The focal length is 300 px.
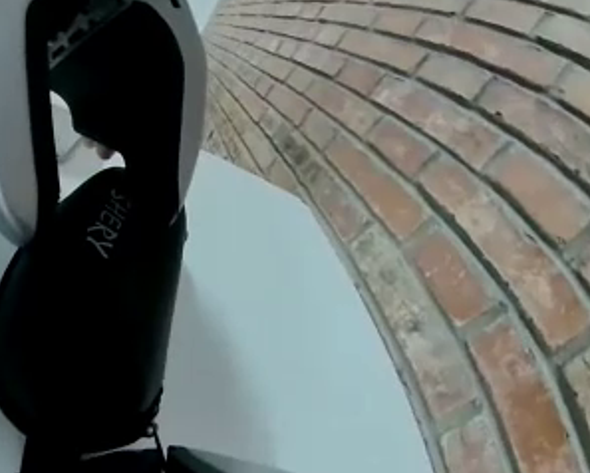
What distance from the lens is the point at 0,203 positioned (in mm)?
55

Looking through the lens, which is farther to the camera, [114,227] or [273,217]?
[273,217]

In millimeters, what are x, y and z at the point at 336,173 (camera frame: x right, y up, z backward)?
(67, 98, -508)

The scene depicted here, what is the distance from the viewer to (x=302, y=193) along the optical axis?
553mm

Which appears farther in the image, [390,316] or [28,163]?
[390,316]

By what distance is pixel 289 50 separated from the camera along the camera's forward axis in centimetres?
80.1

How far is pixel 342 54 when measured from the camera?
0.607 meters

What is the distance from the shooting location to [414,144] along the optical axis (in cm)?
41.7

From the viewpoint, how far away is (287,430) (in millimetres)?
159

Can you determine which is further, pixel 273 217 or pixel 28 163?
pixel 273 217

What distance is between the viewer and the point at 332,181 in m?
0.508

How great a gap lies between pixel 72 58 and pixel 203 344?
0.165 m

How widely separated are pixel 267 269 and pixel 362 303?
0.149m

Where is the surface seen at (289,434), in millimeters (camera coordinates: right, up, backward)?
(4, -114, -158)

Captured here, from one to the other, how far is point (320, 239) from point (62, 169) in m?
0.332

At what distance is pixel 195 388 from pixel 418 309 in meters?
0.263

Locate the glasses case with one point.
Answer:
[92, 307]

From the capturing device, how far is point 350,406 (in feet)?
0.717
